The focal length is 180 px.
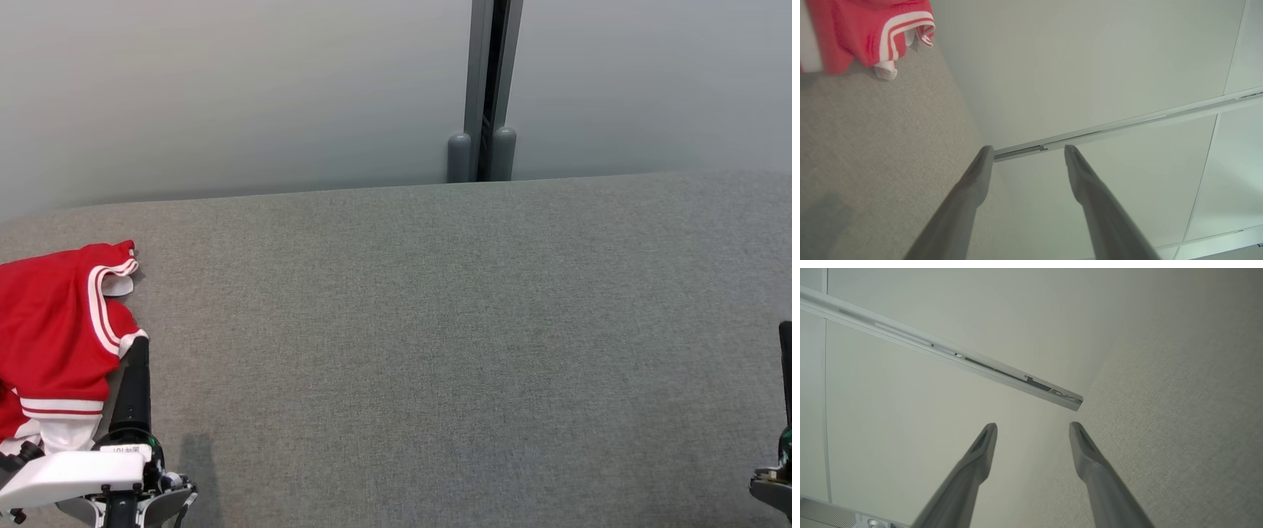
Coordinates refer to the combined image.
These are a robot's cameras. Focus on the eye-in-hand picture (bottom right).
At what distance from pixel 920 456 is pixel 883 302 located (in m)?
0.631

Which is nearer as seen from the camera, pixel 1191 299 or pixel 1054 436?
pixel 1191 299

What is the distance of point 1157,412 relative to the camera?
0.196 m

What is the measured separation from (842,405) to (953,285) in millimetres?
680

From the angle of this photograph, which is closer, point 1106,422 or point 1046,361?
point 1106,422

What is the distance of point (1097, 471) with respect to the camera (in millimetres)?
76

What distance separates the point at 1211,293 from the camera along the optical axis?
18.6 cm

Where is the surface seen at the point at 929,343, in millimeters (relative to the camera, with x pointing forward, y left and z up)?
(656, 375, 255)

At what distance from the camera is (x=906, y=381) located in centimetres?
70.0

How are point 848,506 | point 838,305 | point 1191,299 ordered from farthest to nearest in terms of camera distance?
point 848,506 > point 838,305 > point 1191,299

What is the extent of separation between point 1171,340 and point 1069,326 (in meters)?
0.468

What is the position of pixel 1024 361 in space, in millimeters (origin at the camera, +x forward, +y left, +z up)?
(683, 26, 194)

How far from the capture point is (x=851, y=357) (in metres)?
0.658

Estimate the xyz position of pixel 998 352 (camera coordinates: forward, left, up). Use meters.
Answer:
(0.670, 0.122, 0.225)

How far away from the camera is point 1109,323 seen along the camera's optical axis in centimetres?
62.9

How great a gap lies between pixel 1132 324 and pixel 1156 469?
0.953 ft

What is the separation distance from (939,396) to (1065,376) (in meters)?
0.512

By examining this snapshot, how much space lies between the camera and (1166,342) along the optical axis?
227mm

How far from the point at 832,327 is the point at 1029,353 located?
2.400ft

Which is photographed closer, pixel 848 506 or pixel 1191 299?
pixel 1191 299

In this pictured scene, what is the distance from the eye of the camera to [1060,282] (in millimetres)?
582

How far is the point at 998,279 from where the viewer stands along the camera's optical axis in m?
0.578

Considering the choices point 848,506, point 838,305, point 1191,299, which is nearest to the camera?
point 1191,299
